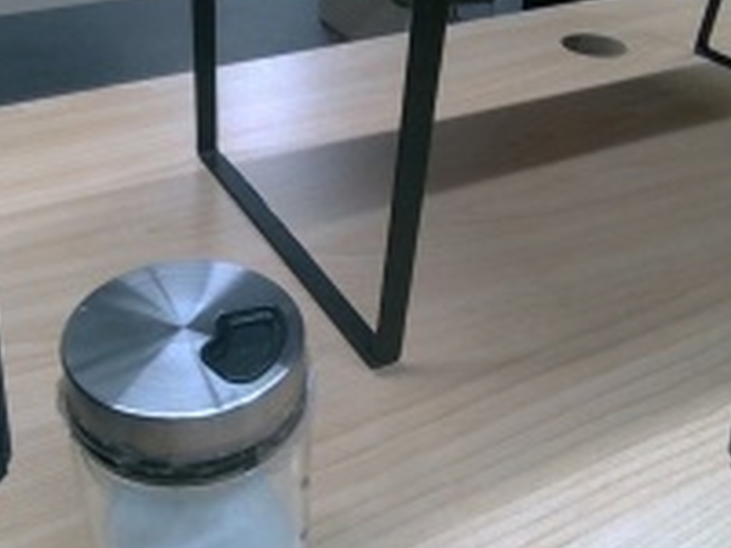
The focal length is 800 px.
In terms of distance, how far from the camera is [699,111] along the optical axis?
0.649m

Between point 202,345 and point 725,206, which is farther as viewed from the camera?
point 725,206

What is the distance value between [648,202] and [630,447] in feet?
0.728

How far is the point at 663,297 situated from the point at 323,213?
0.195 m

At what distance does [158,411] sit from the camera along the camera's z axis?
7.69 inches

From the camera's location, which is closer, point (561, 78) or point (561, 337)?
point (561, 337)

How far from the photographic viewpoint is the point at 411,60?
31.1cm

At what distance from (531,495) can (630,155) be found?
12.95 inches

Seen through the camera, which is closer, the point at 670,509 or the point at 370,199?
the point at 670,509

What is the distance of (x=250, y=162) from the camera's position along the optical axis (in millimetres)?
531

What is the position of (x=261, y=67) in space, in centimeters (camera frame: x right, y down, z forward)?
(-9.0, -17.6, 66.9)

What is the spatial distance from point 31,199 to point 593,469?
354 mm

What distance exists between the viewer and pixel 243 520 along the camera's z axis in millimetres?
217

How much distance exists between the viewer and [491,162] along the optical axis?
55.4 cm

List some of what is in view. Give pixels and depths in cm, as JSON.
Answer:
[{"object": "shaker", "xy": [184, 487], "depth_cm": 20.5}]

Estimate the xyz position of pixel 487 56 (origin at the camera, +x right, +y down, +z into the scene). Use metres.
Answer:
(0.108, -0.195, 0.726)

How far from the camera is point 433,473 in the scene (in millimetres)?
328

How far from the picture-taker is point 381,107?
61.8cm
